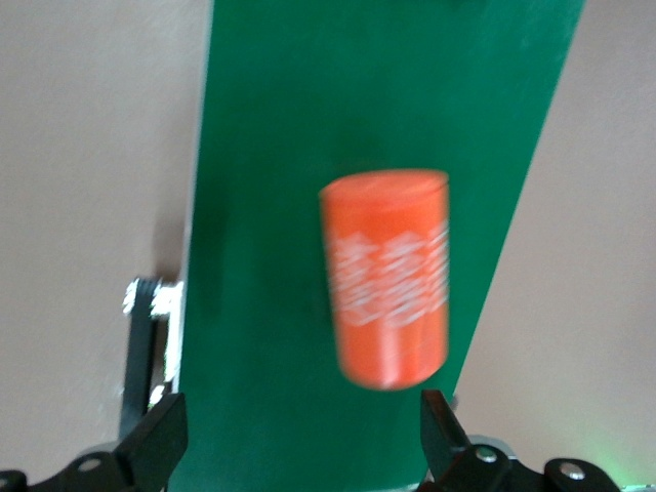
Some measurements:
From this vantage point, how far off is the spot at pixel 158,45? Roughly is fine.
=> Depth: 20 centimeters.
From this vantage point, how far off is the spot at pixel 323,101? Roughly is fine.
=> Depth: 16 centimeters.
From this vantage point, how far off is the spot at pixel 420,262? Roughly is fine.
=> Depth: 15 centimeters.
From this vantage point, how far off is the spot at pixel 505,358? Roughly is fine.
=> Depth: 32 centimeters.
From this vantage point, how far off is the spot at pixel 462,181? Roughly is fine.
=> Depth: 18 centimeters.
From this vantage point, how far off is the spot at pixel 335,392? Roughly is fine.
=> Depth: 20 centimeters.
